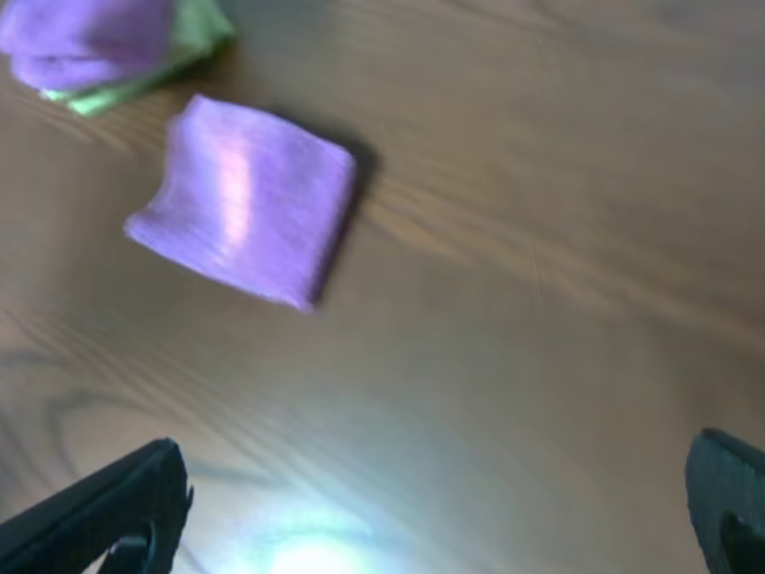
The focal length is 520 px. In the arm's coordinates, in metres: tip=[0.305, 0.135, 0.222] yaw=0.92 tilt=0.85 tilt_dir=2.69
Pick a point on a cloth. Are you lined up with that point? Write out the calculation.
Cloth: pixel (243, 216)
Going straight down, the gripper lands at: (511, 494)
Offset right in the picture ≈ -0.165 m
Offset up in the picture ≈ 0.174 m
Picture right, in the arm's axes = (cos(yaw), sin(yaw)) = (cos(0.92), sin(0.92)) = (0.606, 0.796)
Picture up, in the arm's axes = (-sin(yaw), cos(yaw)) = (-0.796, 0.606)
Move = offset right × picture right + offset up × picture up = -0.165 × (0.606, 0.796) + 0.174 × (-0.796, 0.606) = (-0.238, -0.026) m
Target = tip + move = (0.305, 0.135) + (-0.238, -0.026) = (0.067, 0.109) m
Distance to move = √((-0.238)² + (-0.026)²) = 0.239 m
Lined up (within 0.02 m)? 0.239 ≥ 0.02, so no
